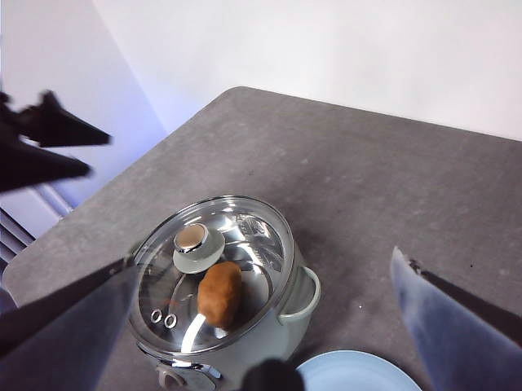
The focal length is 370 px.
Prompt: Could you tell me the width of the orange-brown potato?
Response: 56 mm

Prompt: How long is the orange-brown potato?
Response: 85 mm

